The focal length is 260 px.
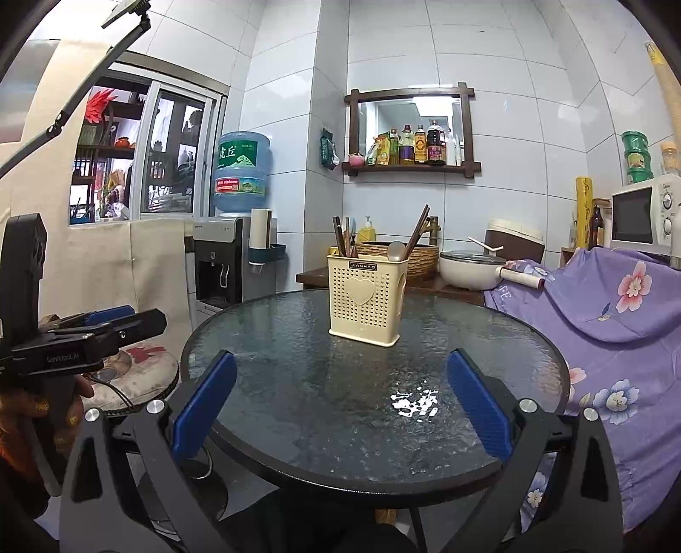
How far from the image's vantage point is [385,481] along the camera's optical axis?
176 mm

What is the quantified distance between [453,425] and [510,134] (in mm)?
1472

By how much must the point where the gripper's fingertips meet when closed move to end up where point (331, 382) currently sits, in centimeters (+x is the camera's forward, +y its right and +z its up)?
(21.7, -1.3, -11.5)

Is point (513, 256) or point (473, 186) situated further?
point (473, 186)

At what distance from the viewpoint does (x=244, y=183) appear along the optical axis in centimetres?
107.2

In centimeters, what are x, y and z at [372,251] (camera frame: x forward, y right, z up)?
(105.0, 12.9, 9.2)

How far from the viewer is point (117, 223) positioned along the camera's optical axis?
782 mm

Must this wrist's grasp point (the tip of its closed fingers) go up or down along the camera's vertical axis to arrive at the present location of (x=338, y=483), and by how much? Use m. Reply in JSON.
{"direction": "down", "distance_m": 0.139}

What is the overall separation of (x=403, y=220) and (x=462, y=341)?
1.02 m

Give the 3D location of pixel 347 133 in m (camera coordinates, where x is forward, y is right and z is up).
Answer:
(1.442, 0.043, 0.865)

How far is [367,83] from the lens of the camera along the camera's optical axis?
4.395ft

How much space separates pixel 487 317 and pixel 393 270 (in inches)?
15.19

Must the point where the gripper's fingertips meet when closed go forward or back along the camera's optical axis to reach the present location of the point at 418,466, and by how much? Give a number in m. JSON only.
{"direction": "forward", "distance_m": 0.063}

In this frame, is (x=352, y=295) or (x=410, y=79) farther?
(x=410, y=79)

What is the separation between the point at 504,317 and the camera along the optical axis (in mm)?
613

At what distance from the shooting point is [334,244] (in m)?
1.49

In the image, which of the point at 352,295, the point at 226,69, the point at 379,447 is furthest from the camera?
the point at 226,69

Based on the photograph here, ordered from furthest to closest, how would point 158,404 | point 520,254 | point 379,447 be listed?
point 520,254
point 379,447
point 158,404

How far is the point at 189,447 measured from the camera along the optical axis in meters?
0.06

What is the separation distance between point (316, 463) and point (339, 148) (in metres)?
1.52

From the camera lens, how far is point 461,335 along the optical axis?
1.674 ft

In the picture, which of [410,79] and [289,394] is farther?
[410,79]

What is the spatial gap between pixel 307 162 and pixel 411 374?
1.08 m

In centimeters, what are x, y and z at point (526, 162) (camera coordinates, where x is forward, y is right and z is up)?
(104.7, 99.4, 59.9)

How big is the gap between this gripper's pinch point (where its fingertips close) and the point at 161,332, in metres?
0.13

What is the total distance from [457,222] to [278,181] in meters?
0.95

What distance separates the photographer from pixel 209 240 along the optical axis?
107.9 cm
